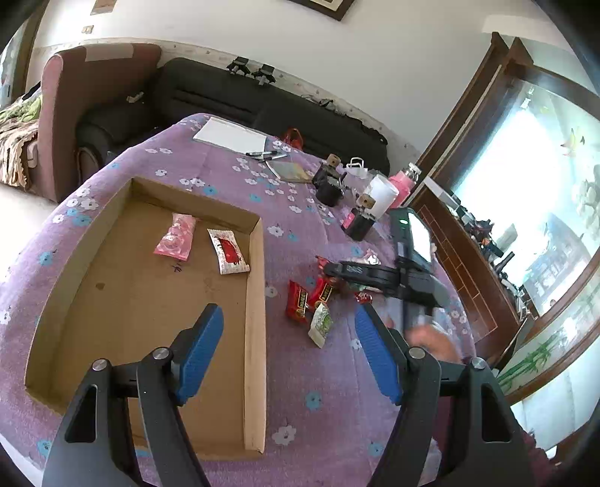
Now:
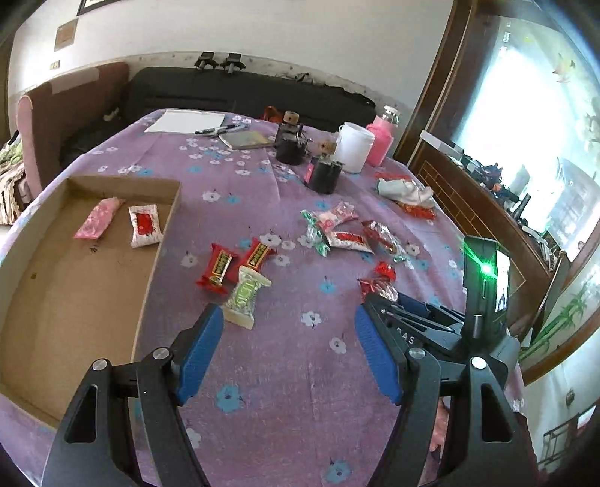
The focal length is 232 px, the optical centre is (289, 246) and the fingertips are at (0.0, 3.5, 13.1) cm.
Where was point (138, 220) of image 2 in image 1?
[223, 247]
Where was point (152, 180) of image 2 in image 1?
[231, 207]
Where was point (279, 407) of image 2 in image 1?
[341, 406]
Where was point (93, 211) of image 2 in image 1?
[174, 227]
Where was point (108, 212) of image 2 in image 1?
[189, 232]
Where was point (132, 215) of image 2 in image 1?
[215, 240]
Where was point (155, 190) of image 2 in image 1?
[235, 218]
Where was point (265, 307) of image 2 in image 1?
[330, 334]
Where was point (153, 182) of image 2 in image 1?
[235, 210]
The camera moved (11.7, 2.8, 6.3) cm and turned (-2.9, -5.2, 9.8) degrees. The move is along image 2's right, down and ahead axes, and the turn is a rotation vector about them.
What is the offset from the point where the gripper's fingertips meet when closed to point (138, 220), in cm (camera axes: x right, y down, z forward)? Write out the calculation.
Same point in image 1: (223, 247)
Lens distortion: too large to triangulate
Depth ≈ 22.5 cm
Right of the camera ≈ -17.4 cm
Down from the camera ≈ -3.0 cm
From the fingertips = (right, down, depth) - fingertips = (-17.4, -3.0, 22.5) - (0.0, 3.5, 13.1) = (-17.4, -6.5, 9.4) cm
Between the fingers? no
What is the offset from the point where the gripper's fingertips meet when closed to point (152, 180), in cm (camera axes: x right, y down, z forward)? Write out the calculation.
Same point in image 1: (231, 207)
Lens distortion: too large to triangulate
Depth ≈ 25.0 cm
Right of the camera ≈ -17.6 cm
Down from the camera ≈ -8.6 cm
From the fingertips = (right, down, depth) - fingertips = (-17.6, -8.6, 25.0) - (0.0, 3.5, 13.1) = (-17.6, -12.1, 11.9) cm
Between the fingers? no
